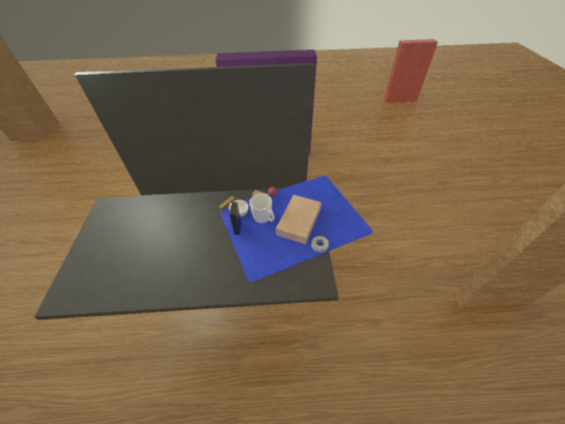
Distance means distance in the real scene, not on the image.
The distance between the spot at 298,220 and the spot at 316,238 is 0.102 metres.
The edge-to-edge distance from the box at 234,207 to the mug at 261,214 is 0.047 metres.
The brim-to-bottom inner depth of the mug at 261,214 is 0.088 metres.
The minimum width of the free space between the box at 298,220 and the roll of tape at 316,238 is 0.021 metres.
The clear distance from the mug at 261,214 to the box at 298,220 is 0.026 metres.
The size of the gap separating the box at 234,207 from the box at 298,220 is 0.146 metres.
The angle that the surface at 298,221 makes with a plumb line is 90°.
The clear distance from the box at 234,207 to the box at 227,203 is 0.092 metres.
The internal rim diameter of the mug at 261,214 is 0.082 metres.
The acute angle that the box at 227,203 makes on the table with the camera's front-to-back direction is 40°.
